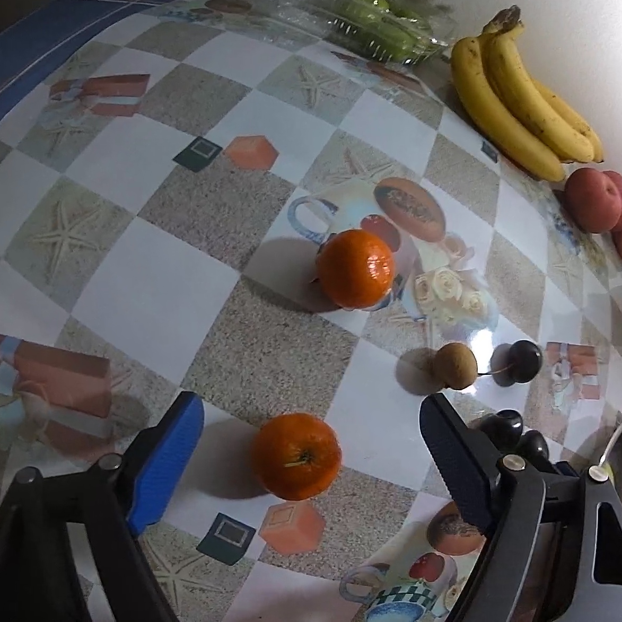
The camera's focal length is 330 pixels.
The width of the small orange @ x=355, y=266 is 4 cm.
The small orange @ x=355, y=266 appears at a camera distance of 14 cm.
